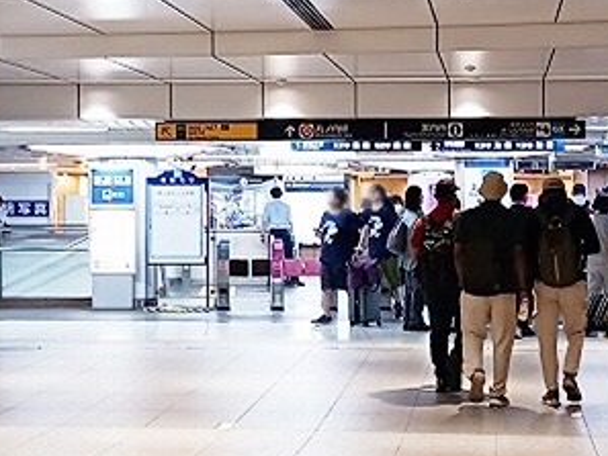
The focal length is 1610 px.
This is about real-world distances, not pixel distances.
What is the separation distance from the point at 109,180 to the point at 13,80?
23.2ft

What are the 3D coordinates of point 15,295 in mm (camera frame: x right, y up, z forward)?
(-4649, -1087, 25762)

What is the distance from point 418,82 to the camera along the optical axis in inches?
671

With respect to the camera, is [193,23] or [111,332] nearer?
[193,23]

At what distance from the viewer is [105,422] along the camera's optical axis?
10.7 m

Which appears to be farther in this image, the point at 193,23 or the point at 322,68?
the point at 322,68

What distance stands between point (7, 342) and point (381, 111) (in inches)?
187

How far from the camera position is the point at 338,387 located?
12789mm

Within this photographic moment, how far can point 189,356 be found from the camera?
15.6 meters

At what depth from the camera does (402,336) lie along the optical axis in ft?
59.9

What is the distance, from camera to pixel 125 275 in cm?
2341

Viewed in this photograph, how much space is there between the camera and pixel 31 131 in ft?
78.3

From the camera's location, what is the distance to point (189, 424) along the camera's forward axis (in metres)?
10.6

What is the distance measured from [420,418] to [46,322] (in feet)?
35.1

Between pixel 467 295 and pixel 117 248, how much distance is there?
1242 centimetres

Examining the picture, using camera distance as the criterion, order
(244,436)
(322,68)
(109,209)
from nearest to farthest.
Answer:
(244,436) < (322,68) < (109,209)

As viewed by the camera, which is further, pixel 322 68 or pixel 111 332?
pixel 111 332

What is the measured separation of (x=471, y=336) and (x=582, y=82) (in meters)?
6.05

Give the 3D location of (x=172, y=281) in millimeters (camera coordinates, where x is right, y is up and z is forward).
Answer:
(-2088, -848, 25551)

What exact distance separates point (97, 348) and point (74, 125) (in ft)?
19.8

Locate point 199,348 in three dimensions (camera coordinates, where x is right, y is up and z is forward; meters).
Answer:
(-1.08, -1.25, 16.57)

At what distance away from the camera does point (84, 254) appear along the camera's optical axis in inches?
987

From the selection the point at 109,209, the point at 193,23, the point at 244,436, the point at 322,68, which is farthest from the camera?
the point at 109,209
